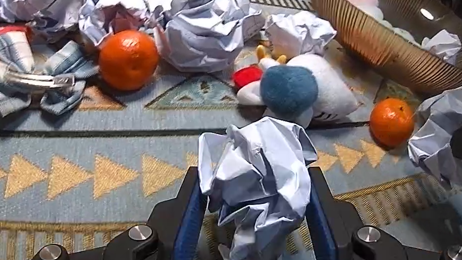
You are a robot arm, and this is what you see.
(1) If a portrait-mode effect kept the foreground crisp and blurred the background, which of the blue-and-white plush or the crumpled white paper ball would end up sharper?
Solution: the crumpled white paper ball
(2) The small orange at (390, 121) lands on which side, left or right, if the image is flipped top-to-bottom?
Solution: right
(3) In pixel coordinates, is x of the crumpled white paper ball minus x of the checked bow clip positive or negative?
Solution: positive
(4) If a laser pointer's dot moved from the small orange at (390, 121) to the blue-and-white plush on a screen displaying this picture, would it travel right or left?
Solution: left
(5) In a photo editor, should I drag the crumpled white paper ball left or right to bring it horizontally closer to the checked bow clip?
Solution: left
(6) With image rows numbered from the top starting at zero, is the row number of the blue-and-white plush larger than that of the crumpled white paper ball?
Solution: no
